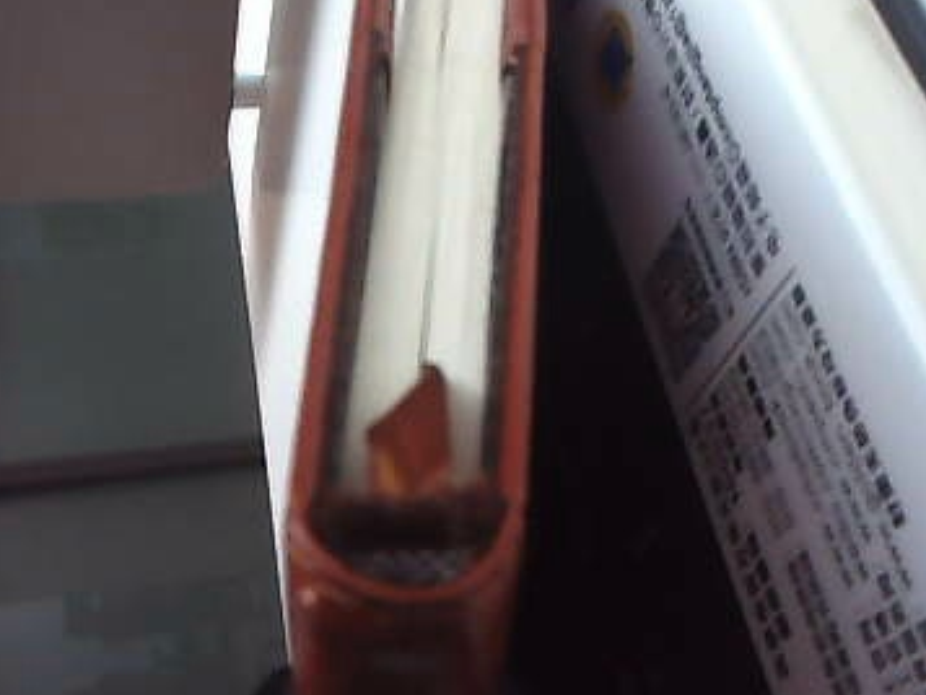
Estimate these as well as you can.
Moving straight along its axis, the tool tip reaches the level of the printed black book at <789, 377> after 0.046 m.
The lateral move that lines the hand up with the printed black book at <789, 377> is 0.043 m to the right.
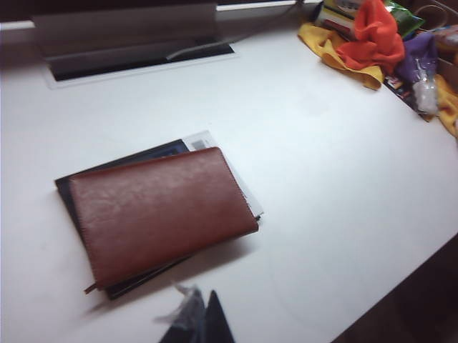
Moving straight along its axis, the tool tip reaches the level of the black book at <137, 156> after 0.378 m.
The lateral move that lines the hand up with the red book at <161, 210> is 0.093 m to the left.
